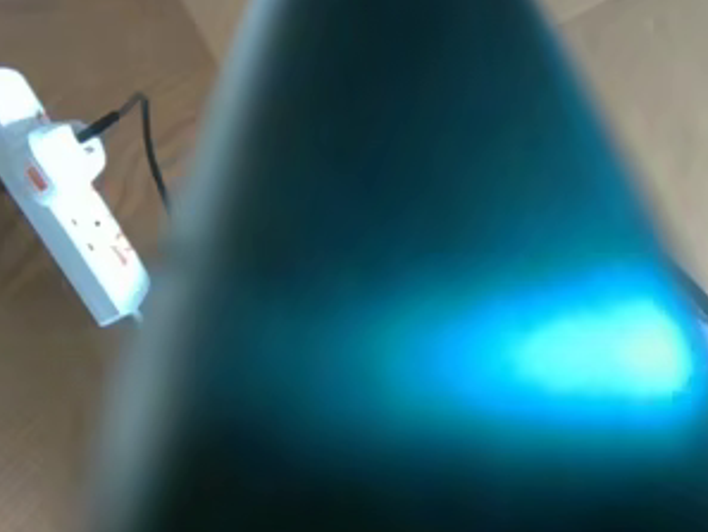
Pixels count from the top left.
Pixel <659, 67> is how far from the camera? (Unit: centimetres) I'd estimate 82.8 cm.
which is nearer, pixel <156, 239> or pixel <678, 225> That's pixel <156, 239>.
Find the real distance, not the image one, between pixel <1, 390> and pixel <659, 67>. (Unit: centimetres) roughly 71.1 cm
